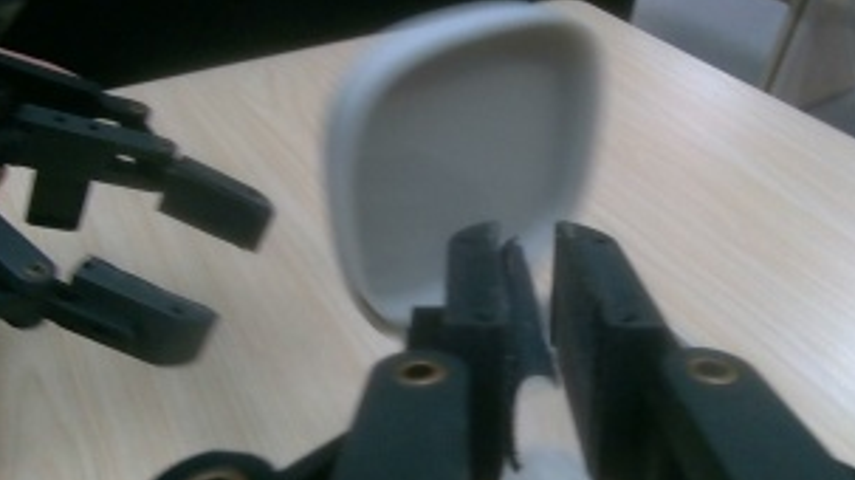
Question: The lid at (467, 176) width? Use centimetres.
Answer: 7.4 centimetres

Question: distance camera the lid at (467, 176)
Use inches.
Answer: 6.0 inches

